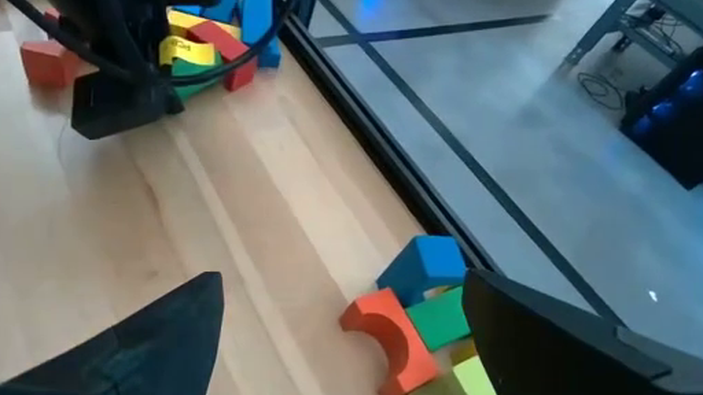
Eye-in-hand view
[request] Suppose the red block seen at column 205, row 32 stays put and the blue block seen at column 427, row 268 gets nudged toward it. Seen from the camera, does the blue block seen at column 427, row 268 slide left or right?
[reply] left
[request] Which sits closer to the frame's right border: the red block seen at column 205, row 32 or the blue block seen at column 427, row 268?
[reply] the blue block
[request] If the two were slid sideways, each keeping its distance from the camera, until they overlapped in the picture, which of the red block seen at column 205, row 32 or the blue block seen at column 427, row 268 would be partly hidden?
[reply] the red block
